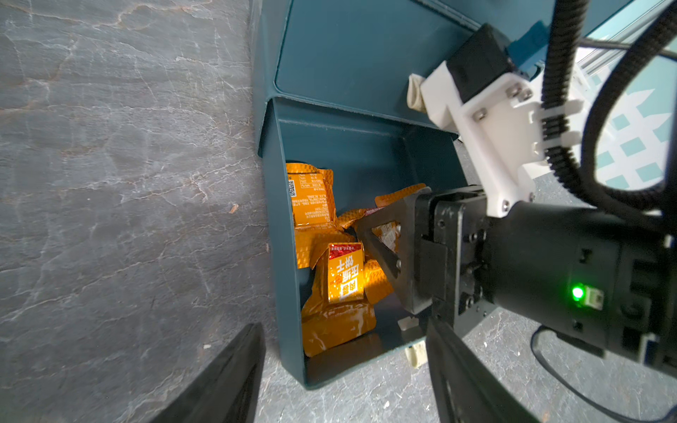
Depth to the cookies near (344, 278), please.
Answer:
Approximately 18.1 cm
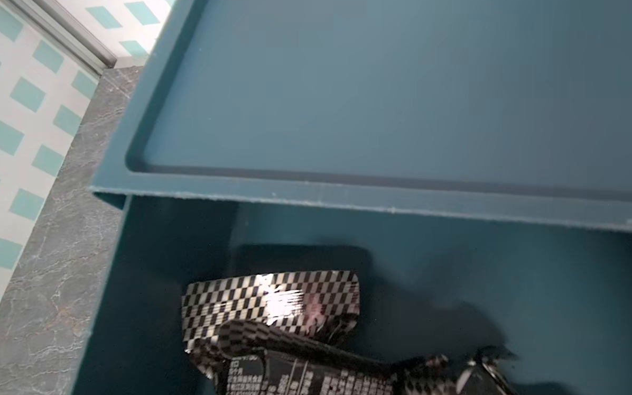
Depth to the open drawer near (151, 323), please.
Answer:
Approximately 13.5 cm
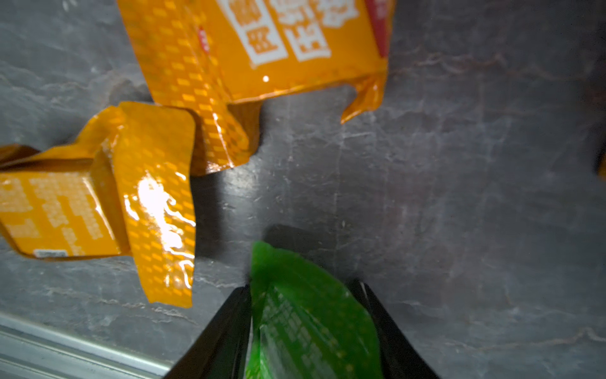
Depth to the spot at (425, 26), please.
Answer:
Approximately 6.2 cm
